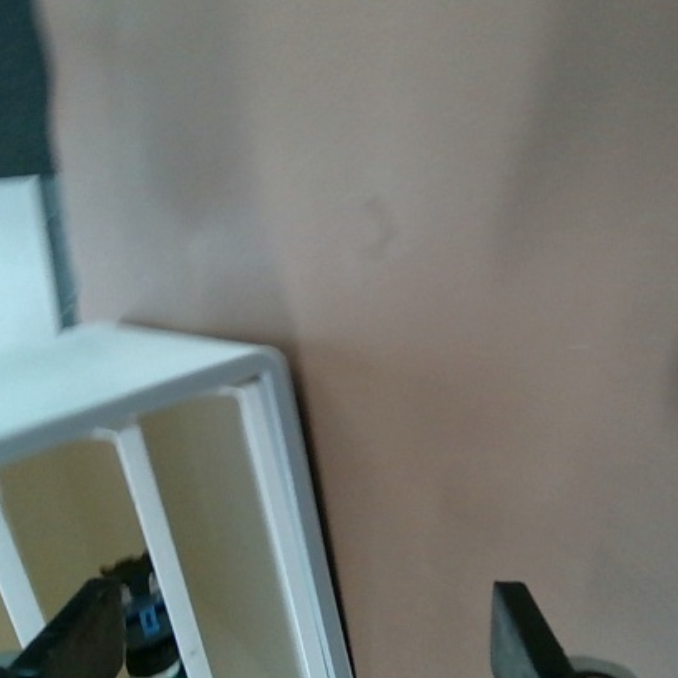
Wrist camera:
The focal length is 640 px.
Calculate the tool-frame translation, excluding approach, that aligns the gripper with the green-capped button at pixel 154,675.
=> Move the gripper 9.5 cm left and 11.9 cm down.
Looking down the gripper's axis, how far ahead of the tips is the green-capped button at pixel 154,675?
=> Roughly 17.7 cm.
